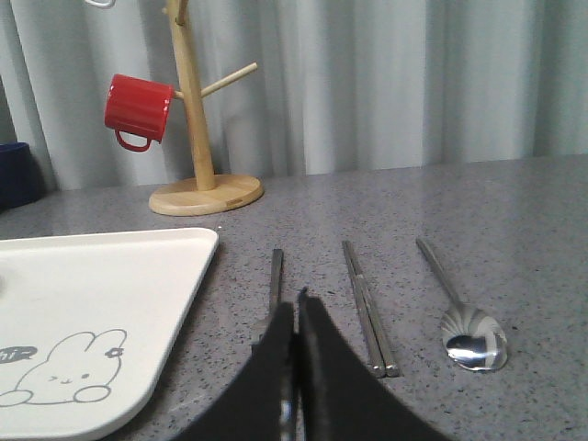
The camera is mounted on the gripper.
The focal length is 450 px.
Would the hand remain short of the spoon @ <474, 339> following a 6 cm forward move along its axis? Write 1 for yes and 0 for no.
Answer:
1
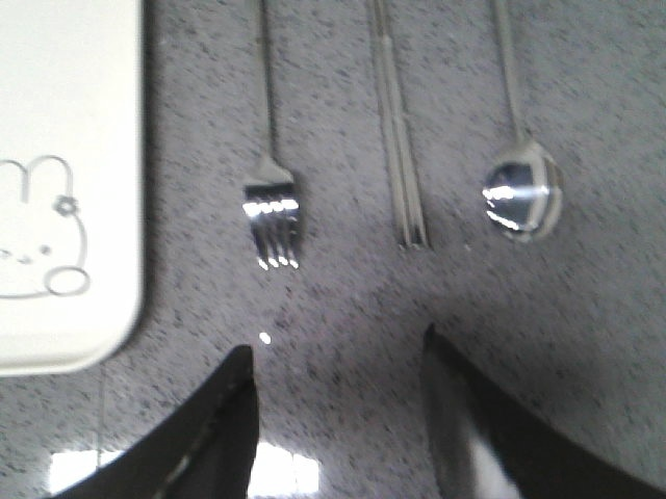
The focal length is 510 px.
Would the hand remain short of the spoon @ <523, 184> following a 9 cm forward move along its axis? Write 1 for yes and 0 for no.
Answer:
1
